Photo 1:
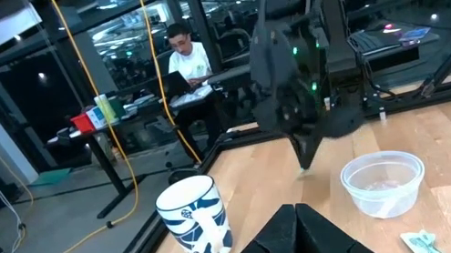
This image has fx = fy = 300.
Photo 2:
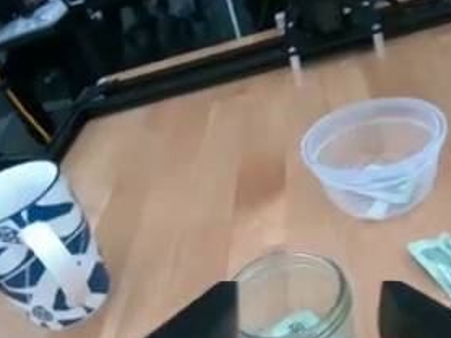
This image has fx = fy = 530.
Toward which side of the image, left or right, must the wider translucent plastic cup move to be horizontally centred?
left

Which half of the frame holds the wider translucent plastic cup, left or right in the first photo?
right

